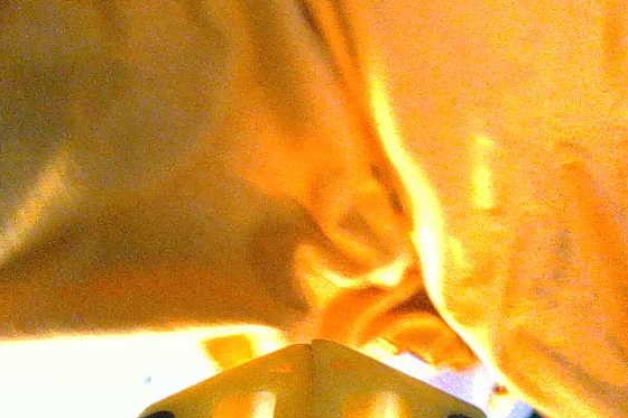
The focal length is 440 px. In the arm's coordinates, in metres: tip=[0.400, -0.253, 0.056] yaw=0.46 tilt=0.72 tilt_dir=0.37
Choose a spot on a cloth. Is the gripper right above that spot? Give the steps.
Cloth: pixel (347, 139)
Spot straight below the gripper: (220, 280)
Error right in the image ≈ 0.046 m
Error up in the image ≈ 0.028 m
Image right, in the arm's axes = (cos(yaw), sin(yaw)) = (cos(0.46), sin(0.46)) = (0.896, 0.444)
Image up, in the arm's axes = (-sin(yaw), cos(yaw)) = (-0.444, 0.896)
Move = error right * image right + error up * image up = 0.046 * (0.896, 0.444) + 0.028 * (-0.444, 0.896) = (0.029, 0.046) m
Target = tip + move = (0.400, -0.253) + (0.029, 0.046) = (0.429, -0.207) m
Distance to move = sqrt(0.029^2 + 0.046^2) = 0.054 m
Lined up (within 0.02 m)? 0.054 >= 0.02, so no
